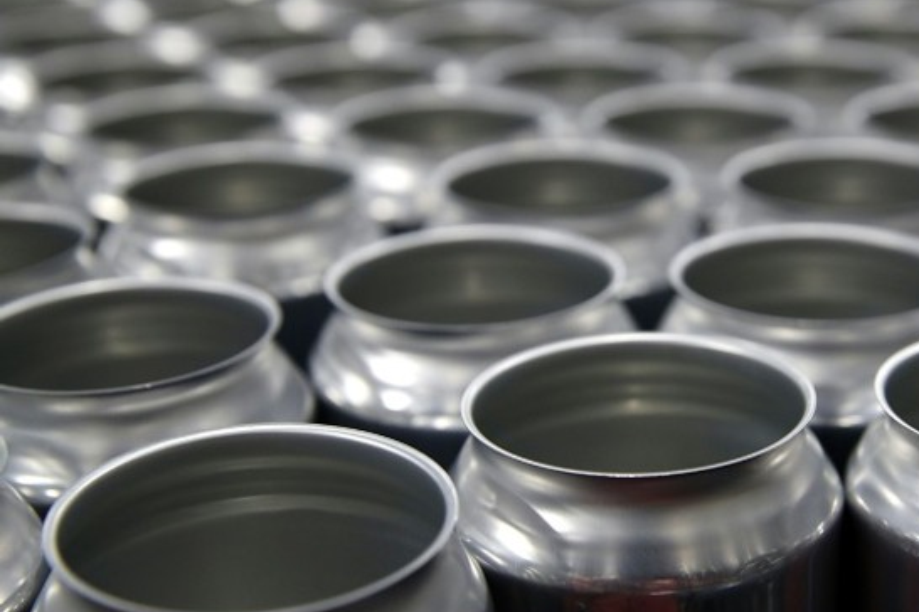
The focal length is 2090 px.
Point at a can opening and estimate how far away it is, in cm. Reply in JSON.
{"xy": [249, 525], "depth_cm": 32.5}
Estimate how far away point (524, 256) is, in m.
0.404
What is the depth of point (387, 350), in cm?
35.7
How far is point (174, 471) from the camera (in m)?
0.313
